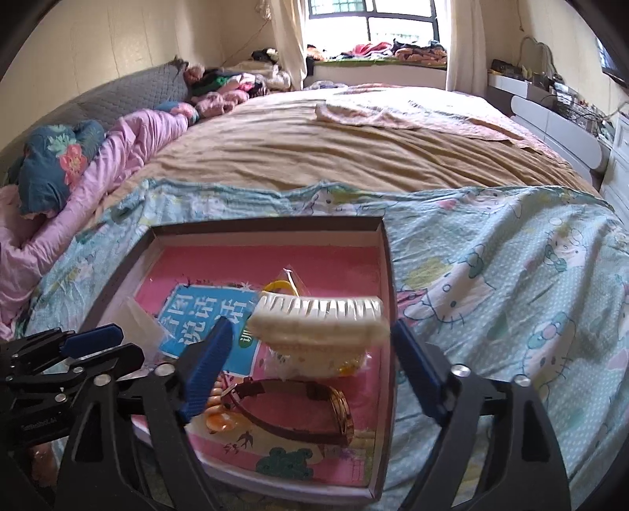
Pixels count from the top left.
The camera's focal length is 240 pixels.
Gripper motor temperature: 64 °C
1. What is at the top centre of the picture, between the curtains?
It is a window with dark bars.
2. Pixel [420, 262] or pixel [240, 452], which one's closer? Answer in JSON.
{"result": "pixel [240, 452]"}
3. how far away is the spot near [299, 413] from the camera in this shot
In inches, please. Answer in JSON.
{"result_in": 5.4}
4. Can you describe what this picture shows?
A two-jawed gripper reaches toward a shallow box of small items on an unmade bed, in a room with clothes piled near a window.
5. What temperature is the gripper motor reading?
The gripper motor is reading 64 °C.
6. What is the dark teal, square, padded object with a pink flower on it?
A pillow or cushion
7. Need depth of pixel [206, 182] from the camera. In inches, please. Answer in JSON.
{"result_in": 17.4}
